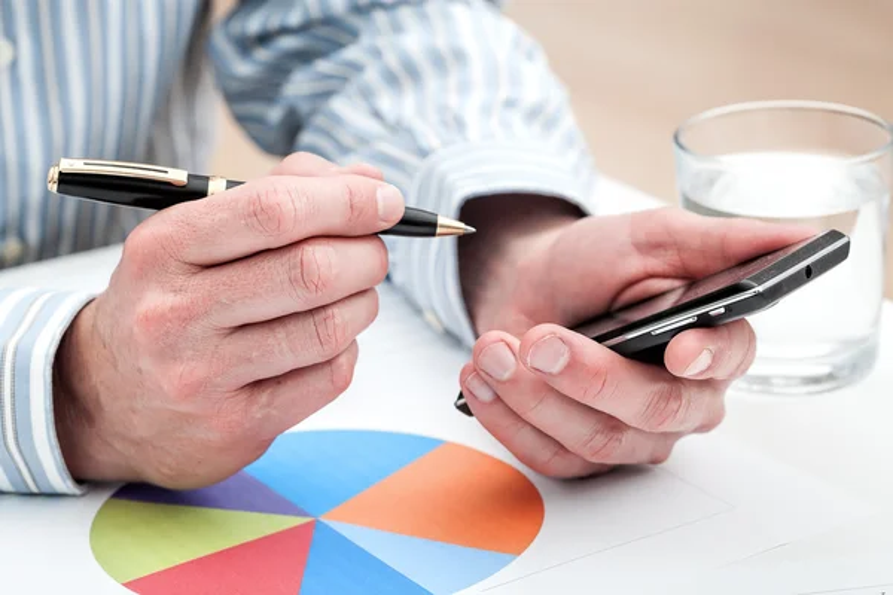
The real width of the drinking glass @ (817, 197) is roughly 7.0 centimetres.
From the viewpoint of this photo, the smartphone @ (710, 301) is 52.9 centimetres away.
End to end, the smartphone @ (710, 301) spans about 12.5 centimetres.
The segment joining the black pen @ (192, 189) and the smartphone @ (710, 301) has a length of 15.7 centimetres.
From one end to the other, the black pen @ (192, 189) is roughly 12.8 centimetres.
